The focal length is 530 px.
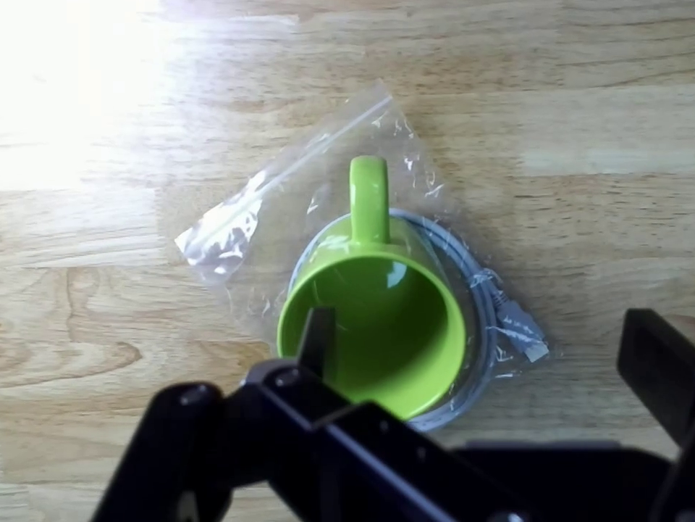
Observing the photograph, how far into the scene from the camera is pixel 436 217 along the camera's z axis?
324mm

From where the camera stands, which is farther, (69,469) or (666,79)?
(69,469)

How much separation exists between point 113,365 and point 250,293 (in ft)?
0.358

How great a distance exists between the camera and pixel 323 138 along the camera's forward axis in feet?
1.077

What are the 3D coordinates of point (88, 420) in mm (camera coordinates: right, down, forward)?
(-177, 109, 377)

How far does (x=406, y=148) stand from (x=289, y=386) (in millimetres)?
235

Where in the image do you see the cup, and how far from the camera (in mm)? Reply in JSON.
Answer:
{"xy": [379, 327], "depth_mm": 329}

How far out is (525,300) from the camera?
0.325 metres

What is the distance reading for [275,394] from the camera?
11.1 centimetres

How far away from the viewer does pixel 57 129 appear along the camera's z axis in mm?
357

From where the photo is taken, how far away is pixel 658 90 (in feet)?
0.988

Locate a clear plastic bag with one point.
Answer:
[285, 188]

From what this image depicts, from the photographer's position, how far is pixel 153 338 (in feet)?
1.193

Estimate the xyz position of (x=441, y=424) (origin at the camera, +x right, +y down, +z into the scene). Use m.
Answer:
(0.059, 0.101, 0.325)

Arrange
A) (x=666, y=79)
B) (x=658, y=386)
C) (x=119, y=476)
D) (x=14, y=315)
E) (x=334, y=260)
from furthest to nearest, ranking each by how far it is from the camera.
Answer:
(x=14, y=315), (x=666, y=79), (x=334, y=260), (x=658, y=386), (x=119, y=476)

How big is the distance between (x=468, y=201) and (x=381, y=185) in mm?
104

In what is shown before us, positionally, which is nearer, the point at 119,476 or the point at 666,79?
the point at 119,476

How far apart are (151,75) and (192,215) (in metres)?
0.091

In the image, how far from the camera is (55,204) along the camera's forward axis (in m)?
0.363
